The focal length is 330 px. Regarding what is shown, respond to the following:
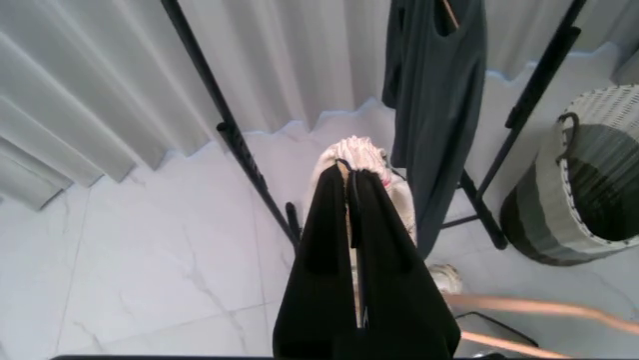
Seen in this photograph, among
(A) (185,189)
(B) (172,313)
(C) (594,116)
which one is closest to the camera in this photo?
(C) (594,116)

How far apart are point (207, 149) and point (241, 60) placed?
0.537 meters

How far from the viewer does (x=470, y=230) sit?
1218 mm

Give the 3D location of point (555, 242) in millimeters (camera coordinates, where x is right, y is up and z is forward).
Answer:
(650, -168, 871)

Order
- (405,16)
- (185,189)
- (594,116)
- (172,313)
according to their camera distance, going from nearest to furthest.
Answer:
1. (405,16)
2. (594,116)
3. (172,313)
4. (185,189)

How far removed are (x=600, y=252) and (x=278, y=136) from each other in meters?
1.261

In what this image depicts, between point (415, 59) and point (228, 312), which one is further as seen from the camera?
point (228, 312)

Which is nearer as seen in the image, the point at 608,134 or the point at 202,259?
the point at 608,134

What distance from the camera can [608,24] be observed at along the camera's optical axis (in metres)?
1.466

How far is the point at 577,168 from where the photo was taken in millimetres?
1143

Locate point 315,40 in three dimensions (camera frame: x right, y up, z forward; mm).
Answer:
(-9, 547, 1254)

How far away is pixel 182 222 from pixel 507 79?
5.521 feet

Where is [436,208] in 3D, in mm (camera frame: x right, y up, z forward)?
(246, -57, 664)

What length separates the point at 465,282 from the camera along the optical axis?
44.48 inches

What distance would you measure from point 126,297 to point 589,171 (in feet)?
5.895

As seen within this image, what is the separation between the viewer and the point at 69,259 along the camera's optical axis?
139.1 cm

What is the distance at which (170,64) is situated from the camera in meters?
1.184

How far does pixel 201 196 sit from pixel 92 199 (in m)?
0.558

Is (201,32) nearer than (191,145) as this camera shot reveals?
Yes

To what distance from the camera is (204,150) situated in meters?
1.598

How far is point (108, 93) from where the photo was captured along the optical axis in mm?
1235

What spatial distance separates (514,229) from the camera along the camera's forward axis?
1.094 m

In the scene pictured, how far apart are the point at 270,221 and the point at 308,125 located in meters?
0.501
